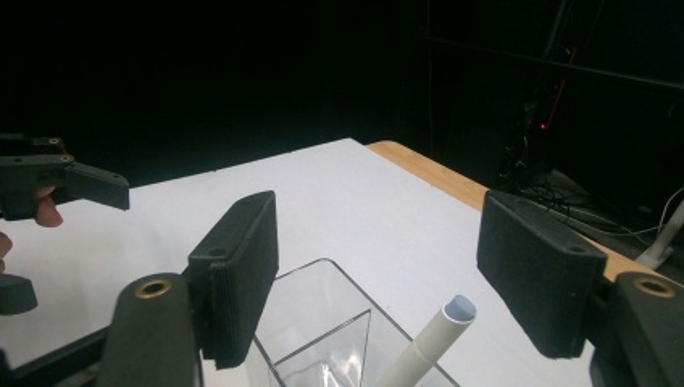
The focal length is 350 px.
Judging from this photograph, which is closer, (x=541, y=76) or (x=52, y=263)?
(x=52, y=263)

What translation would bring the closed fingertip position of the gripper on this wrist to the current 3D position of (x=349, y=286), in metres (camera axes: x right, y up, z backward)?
(-0.004, -0.046, -0.085)

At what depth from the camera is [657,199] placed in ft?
4.837

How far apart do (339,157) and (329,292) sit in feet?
1.260

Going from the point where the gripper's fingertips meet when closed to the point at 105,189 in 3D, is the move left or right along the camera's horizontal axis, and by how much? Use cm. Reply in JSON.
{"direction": "left", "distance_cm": 16.9}

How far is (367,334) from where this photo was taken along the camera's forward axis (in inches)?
7.61

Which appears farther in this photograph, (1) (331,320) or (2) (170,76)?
(2) (170,76)

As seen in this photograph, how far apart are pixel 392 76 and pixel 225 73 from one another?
62.6 centimetres

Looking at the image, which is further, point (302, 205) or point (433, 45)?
point (433, 45)

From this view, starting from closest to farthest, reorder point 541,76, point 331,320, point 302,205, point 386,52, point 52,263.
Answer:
point 331,320, point 52,263, point 302,205, point 386,52, point 541,76

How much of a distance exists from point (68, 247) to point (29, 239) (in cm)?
4.5

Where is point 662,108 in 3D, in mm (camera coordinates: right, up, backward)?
(1261, 332, -1371)

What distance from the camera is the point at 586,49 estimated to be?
65.05 inches

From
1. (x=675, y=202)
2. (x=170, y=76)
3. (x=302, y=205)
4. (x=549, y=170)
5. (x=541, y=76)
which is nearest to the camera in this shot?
(x=302, y=205)

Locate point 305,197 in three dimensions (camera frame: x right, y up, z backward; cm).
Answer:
(-4.7, -0.6, -46.3)

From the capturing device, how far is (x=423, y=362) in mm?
152

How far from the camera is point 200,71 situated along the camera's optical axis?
0.685m

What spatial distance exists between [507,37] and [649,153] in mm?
748

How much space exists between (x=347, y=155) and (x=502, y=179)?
4.572 feet

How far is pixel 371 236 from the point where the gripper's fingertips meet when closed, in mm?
290

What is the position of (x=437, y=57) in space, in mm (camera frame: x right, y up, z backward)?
(377, 532, -1369)

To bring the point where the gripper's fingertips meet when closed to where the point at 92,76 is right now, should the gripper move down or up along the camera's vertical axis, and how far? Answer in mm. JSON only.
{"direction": "up", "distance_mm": 198}

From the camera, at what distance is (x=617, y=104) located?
1.520 metres

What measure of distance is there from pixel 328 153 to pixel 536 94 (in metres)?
1.674

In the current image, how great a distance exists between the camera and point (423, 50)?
126.8 centimetres

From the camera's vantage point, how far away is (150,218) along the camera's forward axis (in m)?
0.403

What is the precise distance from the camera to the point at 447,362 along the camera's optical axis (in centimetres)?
26.8
